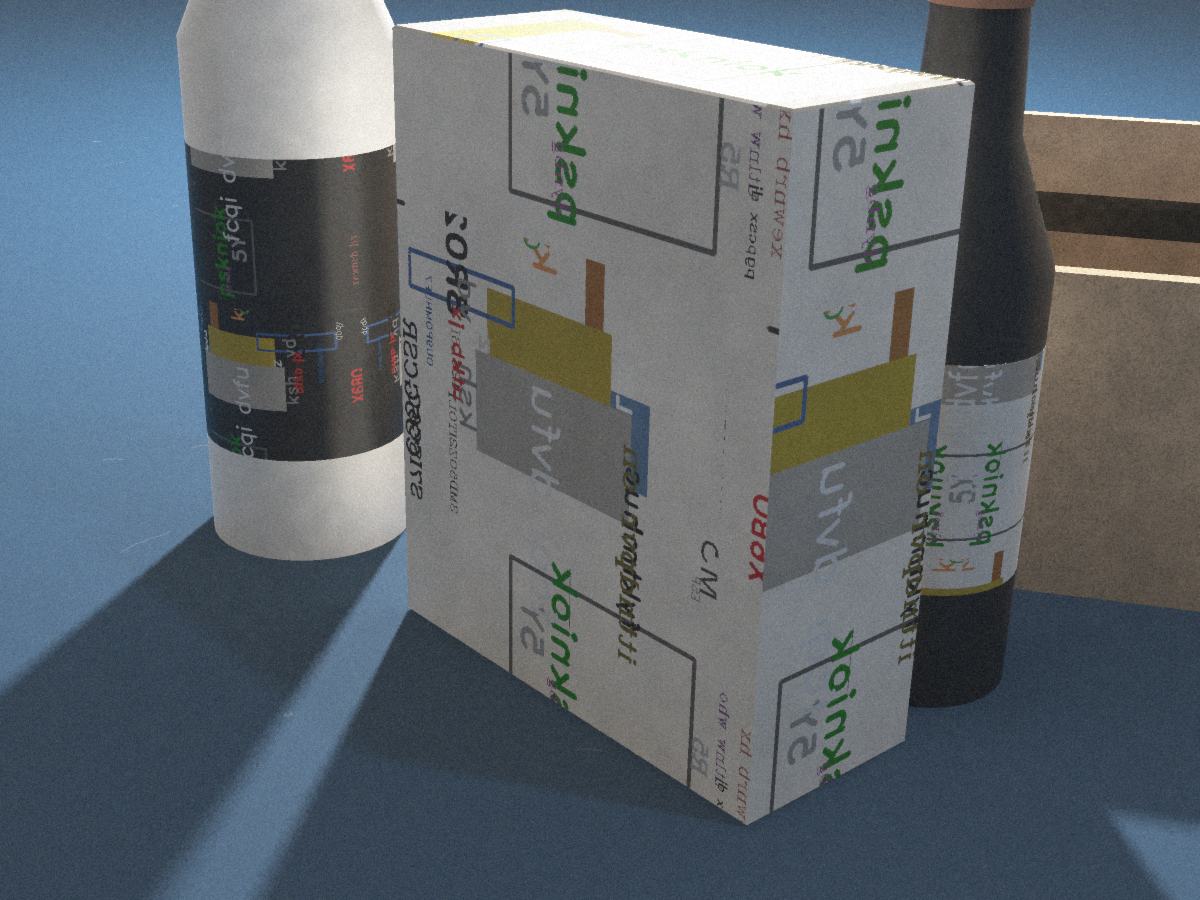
Straight-line distance, the surface at [796, 561] to the box at pixel [677, 379]: 2.3 inches.
The estimated distance from the surface at [27, 67] to the surface at [1057, 356] is 50.9 inches.
Along the camera's viewing axis, the box at pixel [677, 379] is 17.0 inches out.
The surface at [441, 157] lies at a distance from the surface at [1134, 573] of about 11.3 inches.
The z-distance from the camera to the surface at [441, 157] is 19.3 inches.
distance from the surface at [622, 367] to the surface at [1113, 138] is roughly 18.0 inches
The surface at [1057, 356] lies at roughly 22.0 inches from the camera.
The camera sees the surface at [1134, 573] at a depth of 22.9 inches.
